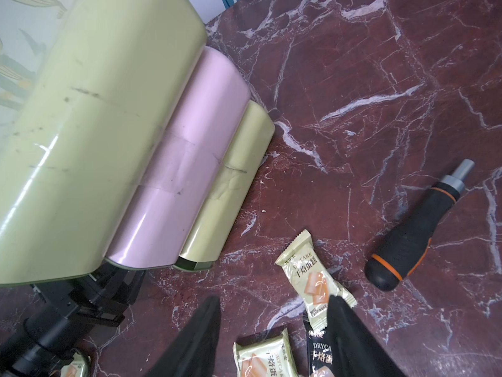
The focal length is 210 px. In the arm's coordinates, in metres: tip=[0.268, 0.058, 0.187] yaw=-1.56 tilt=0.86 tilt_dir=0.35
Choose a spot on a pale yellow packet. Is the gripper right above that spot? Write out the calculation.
Pale yellow packet: pixel (313, 283)
Where the gripper would land: (323, 282)
Gap right in the image: about -0.011 m
Gap up in the image: about -0.002 m
Image right, in the arm's axes = (cos(yaw), sin(yaw)) = (cos(-1.56), sin(-1.56)) = (0.011, -1.000)
Image up, in the arm's axes = (-sin(yaw), cos(yaw)) = (1.000, 0.011)
Move = gap right * image right + gap up * image up = -0.011 * (0.011, -1.000) + (-0.002) * (1.000, 0.011) = (-0.002, 0.011) m
Goal = tip + move = (0.268, 0.058) + (-0.002, 0.011) = (0.266, 0.069) m
Length of the move = sqrt((-0.002)^2 + 0.011^2) = 0.011 m
Lined up (within 0.02 m)? 0.011 < 0.02, so yes
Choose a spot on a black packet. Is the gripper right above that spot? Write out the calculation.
Black packet: pixel (320, 359)
Where the gripper would land: (323, 282)
Gap right in the image: about -0.010 m
Gap up in the image: about -0.070 m
Image right, in the arm's axes = (cos(yaw), sin(yaw)) = (cos(-1.56), sin(-1.56)) = (0.011, -1.000)
Image up, in the arm's axes = (-sin(yaw), cos(yaw)) = (1.000, 0.011)
Move = gap right * image right + gap up * image up = -0.010 * (0.011, -1.000) + (-0.070) * (1.000, 0.011) = (-0.070, 0.009) m
Goal = tip + move = (0.268, 0.058) + (-0.070, 0.009) = (0.198, 0.067) m
Length of the move = sqrt((-0.070)^2 + 0.009^2) = 0.071 m
Lined up (within 0.02 m)? 0.071 >= 0.02, so no
